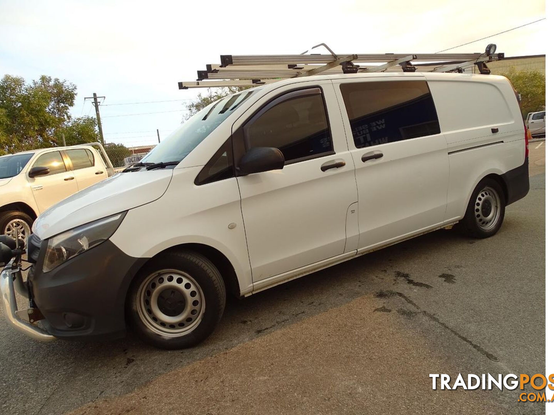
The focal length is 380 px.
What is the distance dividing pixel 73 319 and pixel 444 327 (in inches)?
100

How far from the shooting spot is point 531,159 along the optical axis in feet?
40.9

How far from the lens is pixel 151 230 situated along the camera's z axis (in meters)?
2.48

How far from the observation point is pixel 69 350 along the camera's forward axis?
9.33 ft

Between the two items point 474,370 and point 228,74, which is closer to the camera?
point 474,370

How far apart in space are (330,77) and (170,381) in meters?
2.75

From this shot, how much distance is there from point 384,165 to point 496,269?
4.97 ft

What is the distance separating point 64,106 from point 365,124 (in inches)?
1032

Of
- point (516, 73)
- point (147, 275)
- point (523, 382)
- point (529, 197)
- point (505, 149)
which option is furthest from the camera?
point (516, 73)

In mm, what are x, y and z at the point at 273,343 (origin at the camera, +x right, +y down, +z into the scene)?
(-25, 983, 2703)

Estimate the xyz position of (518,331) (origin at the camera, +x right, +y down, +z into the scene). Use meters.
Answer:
(1.65, 0.85, 2.61)

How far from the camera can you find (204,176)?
2731mm

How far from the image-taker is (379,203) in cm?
351

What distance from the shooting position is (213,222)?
2703mm

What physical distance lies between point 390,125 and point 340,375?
236 centimetres

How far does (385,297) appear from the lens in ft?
10.7

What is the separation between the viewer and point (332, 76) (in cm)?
341

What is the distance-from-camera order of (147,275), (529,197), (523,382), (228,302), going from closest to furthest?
(523,382) → (147,275) → (228,302) → (529,197)

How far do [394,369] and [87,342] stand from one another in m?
2.18

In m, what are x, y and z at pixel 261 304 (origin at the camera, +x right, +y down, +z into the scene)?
(-0.14, 0.88, 3.40)

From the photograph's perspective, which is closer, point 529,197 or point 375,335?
point 375,335

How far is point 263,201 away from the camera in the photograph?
2899mm

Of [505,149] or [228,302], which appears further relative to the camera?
[505,149]
